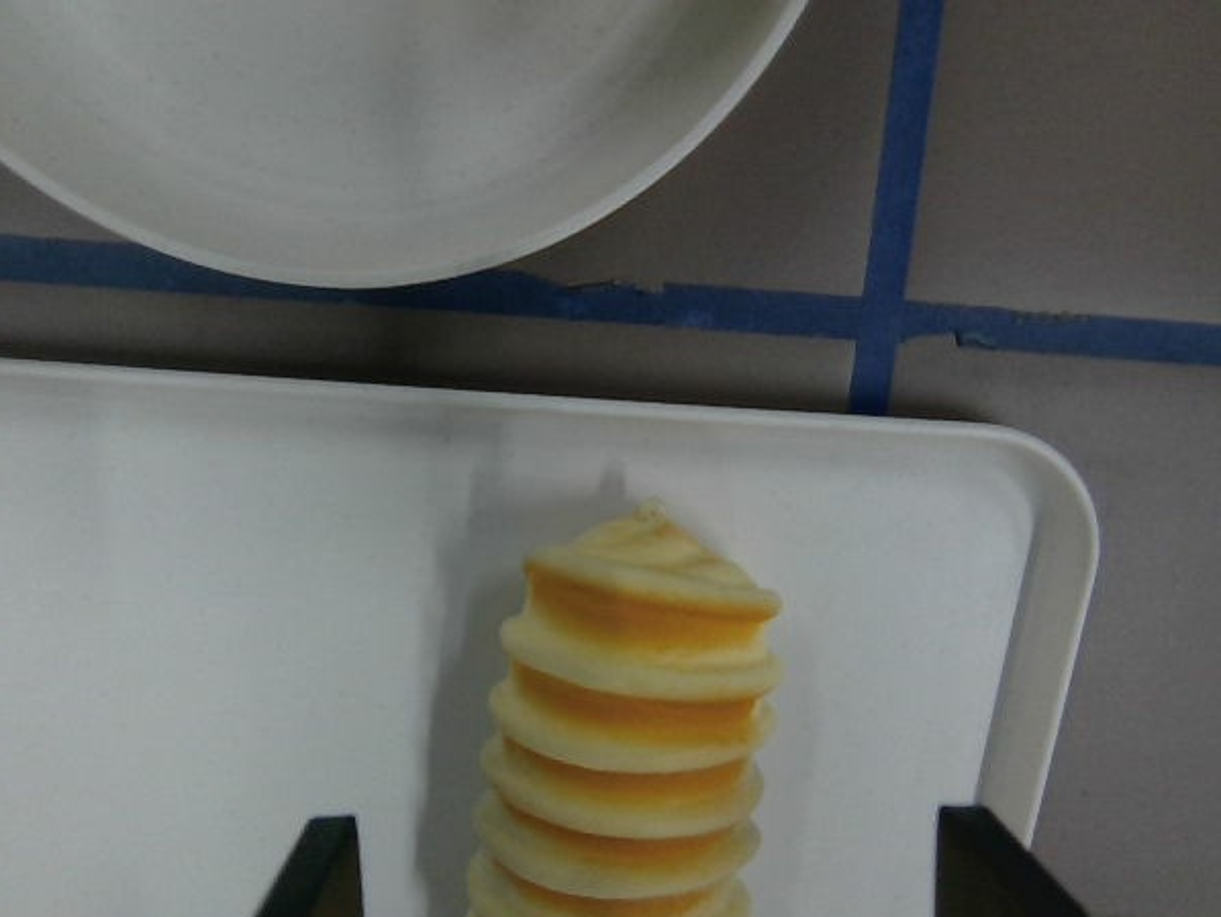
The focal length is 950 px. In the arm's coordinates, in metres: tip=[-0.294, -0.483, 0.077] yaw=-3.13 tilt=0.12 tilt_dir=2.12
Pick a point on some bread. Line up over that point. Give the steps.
Bread: at (629, 736)
Where the gripper would land: (619, 736)
Offset right in the image ≈ 0.002 m
Offset up in the image ≈ -0.001 m
Image right, in the arm's axes = (cos(yaw), sin(yaw)) = (cos(-3.13), sin(-3.13)) = (-1.000, -0.012)
Image up, in the arm's axes = (-sin(yaw), cos(yaw)) = (0.012, -1.000)
Move = offset right × image right + offset up × image up = 0.002 × (-1.000, -0.012) + (-0.001) × (0.012, -1.000) = (-0.002, 0.001) m
Target = tip + move = (-0.294, -0.483) + (-0.002, 0.001) = (-0.296, -0.482) m
Length of the move = √((-0.002)² + 0.001²) = 0.002 m
Lined up to begin with (within 0.02 m)? 0.002 < 0.02, so yes
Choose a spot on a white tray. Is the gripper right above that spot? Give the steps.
White tray: at (160, 674)
Where the gripper would land: (619, 736)
Offset right in the image ≈ -0.108 m
Offset up in the image ≈ 0.000 m
Image right, in the arm's axes = (cos(yaw), sin(yaw)) = (cos(-3.13), sin(-3.13)) = (-1.000, -0.012)
Image up, in the arm's axes = (-sin(yaw), cos(yaw)) = (0.012, -1.000)
Move = offset right × image right + offset up × image up = -0.108 × (-1.000, -0.012) + 0.000 × (0.012, -1.000) = (0.108, 0.001) m
Target = tip + move = (-0.294, -0.483) + (0.108, 0.001) = (-0.186, -0.482) m
Length of the move = √(0.108² + 0.001²) = 0.108 m
Lined up (within 0.02 m)? 0.108 ≥ 0.02, so no
